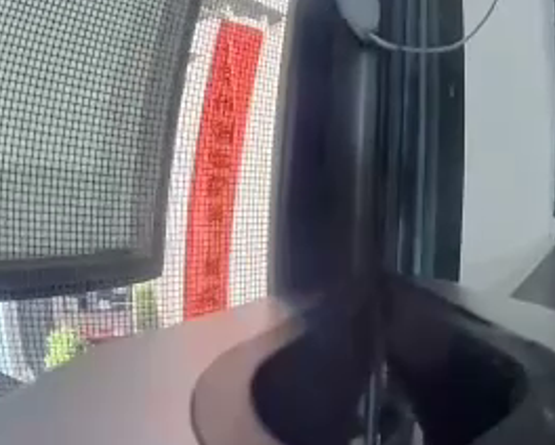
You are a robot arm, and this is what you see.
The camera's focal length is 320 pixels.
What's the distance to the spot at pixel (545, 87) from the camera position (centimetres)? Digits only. 55.9
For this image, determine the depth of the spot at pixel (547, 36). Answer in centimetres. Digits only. 55.8
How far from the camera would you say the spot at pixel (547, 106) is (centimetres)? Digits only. 56.5
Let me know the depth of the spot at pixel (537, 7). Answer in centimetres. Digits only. 53.9
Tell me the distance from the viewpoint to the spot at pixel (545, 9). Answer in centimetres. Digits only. 54.6
